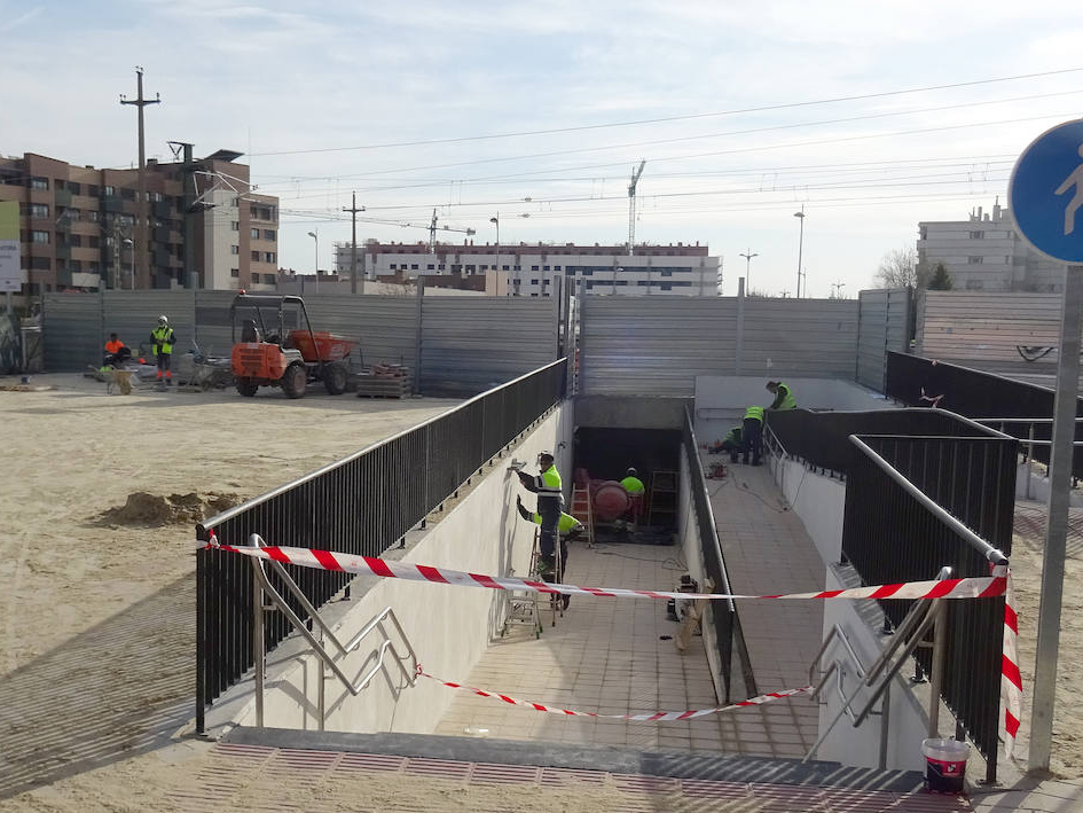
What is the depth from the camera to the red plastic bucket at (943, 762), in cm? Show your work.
Edge pixels: (946, 738), (946, 793)
True span across the line of sight ≈ 22.6 cm
Span in pixels = 793 − 738 = 55 px
Focal length ≈ 1130 px
Depth = focal length × true span ÷ span in pixels = 1130 × 22.6 ÷ 55 = 464.3 cm
